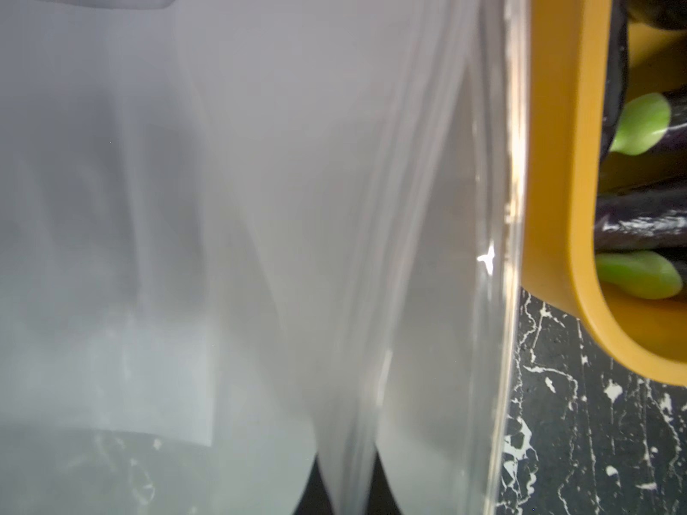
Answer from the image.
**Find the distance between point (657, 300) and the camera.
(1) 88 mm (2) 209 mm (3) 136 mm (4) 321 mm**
(3)

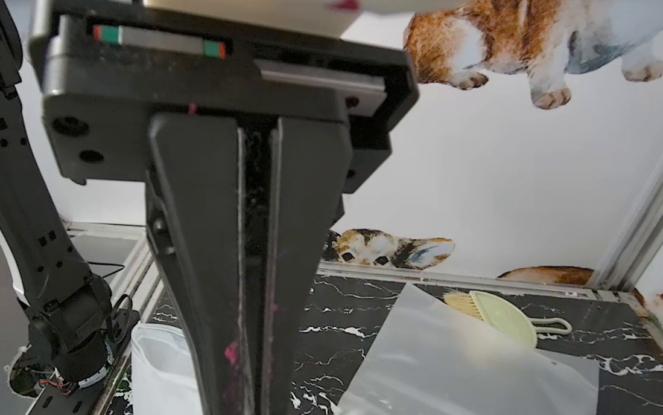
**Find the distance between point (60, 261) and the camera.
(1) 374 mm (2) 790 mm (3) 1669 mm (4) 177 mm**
(1)

